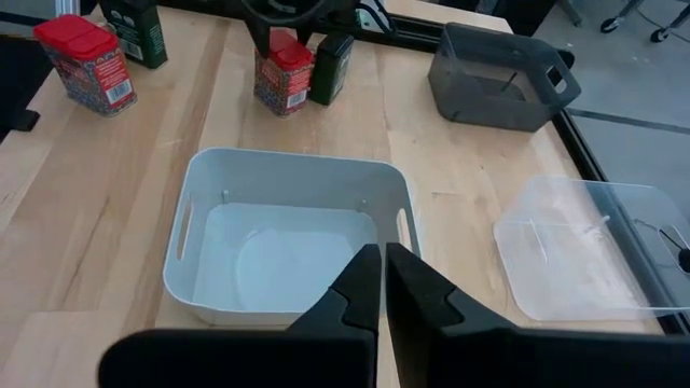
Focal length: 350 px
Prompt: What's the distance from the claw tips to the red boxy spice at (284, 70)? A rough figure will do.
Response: 34 cm

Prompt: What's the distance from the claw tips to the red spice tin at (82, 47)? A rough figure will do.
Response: 39 cm

